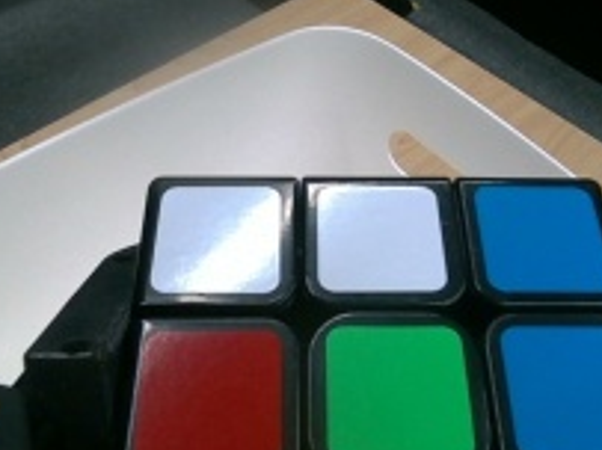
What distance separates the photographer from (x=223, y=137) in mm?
307

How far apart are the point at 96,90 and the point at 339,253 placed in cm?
142.2

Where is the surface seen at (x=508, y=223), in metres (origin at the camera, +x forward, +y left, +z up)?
(0.087, -0.028, 0.000)

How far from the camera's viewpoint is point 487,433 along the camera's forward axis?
2.80 inches

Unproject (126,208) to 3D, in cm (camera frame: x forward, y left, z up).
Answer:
(29.0, 7.9, 0.7)

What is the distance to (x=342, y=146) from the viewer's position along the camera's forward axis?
1.140ft

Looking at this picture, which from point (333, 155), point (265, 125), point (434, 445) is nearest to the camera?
point (434, 445)

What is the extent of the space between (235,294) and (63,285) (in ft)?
0.754

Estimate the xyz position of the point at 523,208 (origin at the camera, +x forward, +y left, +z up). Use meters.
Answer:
(0.089, -0.031, 0.002)

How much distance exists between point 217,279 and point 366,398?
0.079ft

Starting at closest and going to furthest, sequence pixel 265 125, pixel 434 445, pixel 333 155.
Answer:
pixel 434 445 < pixel 265 125 < pixel 333 155

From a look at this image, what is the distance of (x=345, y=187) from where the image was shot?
0.091m

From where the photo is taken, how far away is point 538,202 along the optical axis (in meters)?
0.089

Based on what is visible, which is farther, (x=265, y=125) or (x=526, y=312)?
(x=265, y=125)

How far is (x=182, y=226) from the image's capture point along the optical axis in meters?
0.088

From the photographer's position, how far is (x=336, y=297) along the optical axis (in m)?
0.081

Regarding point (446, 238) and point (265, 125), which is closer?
point (446, 238)

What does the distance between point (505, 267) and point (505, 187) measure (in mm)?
13

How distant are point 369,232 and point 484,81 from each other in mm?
473

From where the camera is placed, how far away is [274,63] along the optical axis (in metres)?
0.297

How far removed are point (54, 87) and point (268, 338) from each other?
1.454 meters

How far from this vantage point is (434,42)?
1.802ft

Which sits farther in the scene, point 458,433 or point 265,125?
point 265,125
